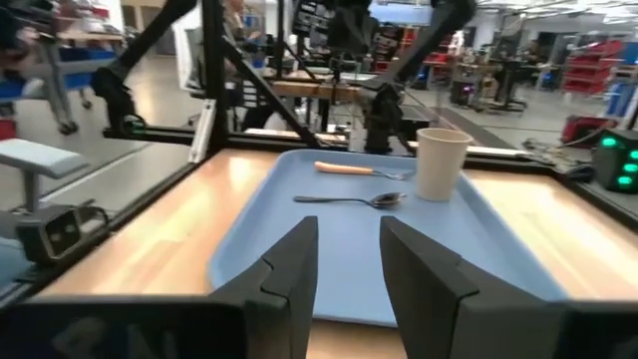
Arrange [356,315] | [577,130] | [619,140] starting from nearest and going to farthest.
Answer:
[356,315] → [619,140] → [577,130]

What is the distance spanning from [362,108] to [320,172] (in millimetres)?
184

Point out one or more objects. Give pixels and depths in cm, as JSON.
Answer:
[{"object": "tray", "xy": [360, 244], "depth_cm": 39.8}, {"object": "fork", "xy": [361, 171], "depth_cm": 60.8}, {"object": "spoon", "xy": [386, 200], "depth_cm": 50.2}, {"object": "cup", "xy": [442, 164], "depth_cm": 48.5}]

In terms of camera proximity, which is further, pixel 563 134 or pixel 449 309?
pixel 563 134

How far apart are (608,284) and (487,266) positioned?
0.126 metres

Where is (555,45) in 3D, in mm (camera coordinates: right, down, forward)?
(3242, -1787, 4352)

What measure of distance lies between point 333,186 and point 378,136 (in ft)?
0.684

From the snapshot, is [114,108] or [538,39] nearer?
[114,108]

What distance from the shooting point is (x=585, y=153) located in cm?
308.0

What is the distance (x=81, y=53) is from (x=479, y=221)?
14.614 ft

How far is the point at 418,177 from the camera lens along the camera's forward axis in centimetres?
52.4

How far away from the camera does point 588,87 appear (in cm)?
424.9

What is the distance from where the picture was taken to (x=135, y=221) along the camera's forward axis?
1.382 feet

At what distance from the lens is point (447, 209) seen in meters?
0.491

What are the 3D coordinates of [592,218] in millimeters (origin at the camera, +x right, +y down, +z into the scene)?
(419, 64, 487)

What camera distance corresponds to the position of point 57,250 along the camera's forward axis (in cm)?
32.0

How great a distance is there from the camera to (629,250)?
0.412 metres

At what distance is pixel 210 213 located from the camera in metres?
0.456
